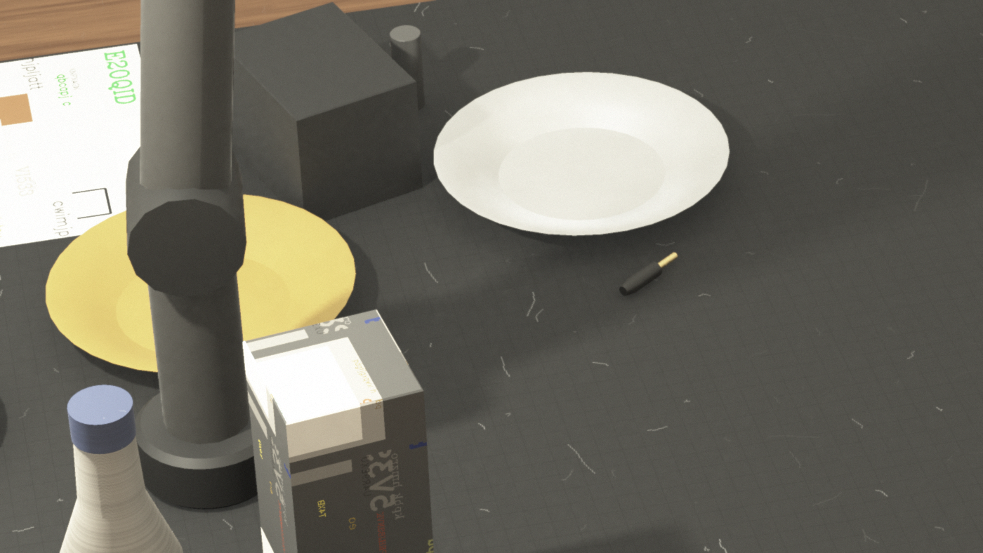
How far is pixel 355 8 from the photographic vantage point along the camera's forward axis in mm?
3567

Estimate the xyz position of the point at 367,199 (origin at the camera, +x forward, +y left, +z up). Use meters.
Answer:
(2.163, 0.075, 0.047)

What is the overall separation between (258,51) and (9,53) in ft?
4.577

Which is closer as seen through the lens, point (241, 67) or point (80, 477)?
point (80, 477)

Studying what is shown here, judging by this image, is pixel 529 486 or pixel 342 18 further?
pixel 342 18

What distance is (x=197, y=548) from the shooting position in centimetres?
190.7

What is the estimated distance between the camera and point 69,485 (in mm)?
1955

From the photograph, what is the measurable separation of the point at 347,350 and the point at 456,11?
2.097ft

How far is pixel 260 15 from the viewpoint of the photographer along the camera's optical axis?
3562 mm

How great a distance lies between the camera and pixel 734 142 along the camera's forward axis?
220.9 centimetres

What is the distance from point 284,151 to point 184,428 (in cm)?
27.3

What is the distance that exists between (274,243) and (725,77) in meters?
0.334

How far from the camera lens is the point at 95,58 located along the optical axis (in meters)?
2.318

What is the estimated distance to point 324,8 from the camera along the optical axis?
220.8cm

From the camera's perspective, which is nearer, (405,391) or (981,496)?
(405,391)

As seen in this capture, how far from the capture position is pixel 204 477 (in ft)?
6.287

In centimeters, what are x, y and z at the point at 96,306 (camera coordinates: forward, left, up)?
(207.7, 23.0, -1.7)
